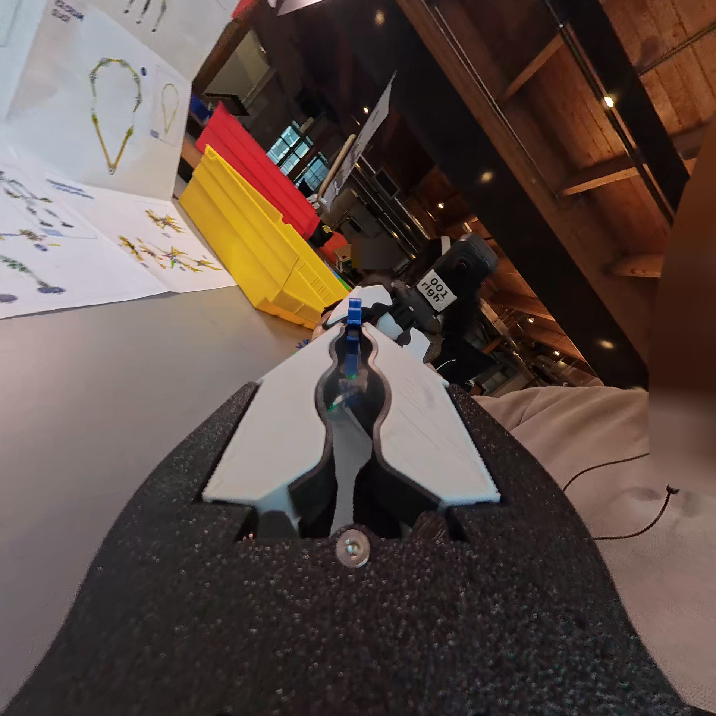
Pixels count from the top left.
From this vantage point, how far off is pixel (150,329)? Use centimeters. 23.3 cm
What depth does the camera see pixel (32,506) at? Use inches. 4.4 in
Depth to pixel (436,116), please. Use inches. 139.1 in
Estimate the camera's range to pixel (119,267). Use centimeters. 25.7 cm
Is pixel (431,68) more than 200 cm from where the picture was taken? Yep
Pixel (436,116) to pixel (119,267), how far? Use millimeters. 4429 mm
